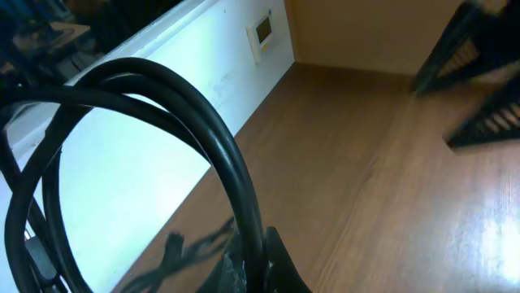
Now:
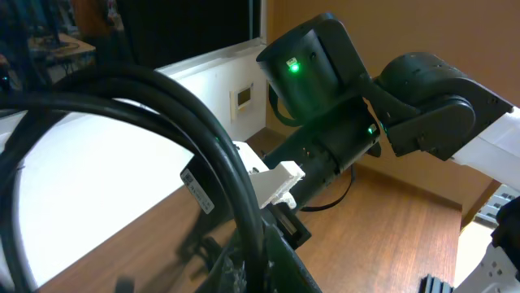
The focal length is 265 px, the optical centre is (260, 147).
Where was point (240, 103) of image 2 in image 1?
[261, 40]
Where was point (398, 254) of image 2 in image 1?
[505, 174]
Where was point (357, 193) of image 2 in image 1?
[428, 111]
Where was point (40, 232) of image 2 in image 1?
[93, 240]
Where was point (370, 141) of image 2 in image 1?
moved
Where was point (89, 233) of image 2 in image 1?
[144, 227]
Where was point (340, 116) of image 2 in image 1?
moved
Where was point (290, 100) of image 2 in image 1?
moved
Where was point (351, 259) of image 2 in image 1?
[444, 192]
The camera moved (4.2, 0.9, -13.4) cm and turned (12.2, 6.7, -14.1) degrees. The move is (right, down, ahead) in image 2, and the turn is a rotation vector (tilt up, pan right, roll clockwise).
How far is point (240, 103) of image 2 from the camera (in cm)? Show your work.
In image 1: (261, 40)
Lens distortion: small
Without the rotation = (261, 40) rotated by (-12.2, -6.7, 14.1) degrees = (249, 100)
Disparity in x = 249 - 240 = 9 px, too small to triangulate
Depth: about 102.0 cm
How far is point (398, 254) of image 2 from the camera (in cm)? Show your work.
In image 1: (505, 174)
Lens distortion: small
Without the rotation = (505, 174) rotated by (-12.2, -6.7, 14.1) degrees = (447, 282)
Disparity in x = 447 - 398 = 49 px
Pixels from centre = 447 - 260 = 187 px
Depth = (focal length * move right - pixels from centre * move ahead) / disparity = (265 * 4.2 - 187 * (-13.4)) / 49 = (1113 - (-2505.8)) / 49 = 3618.8 / 49 = 73.9 cm
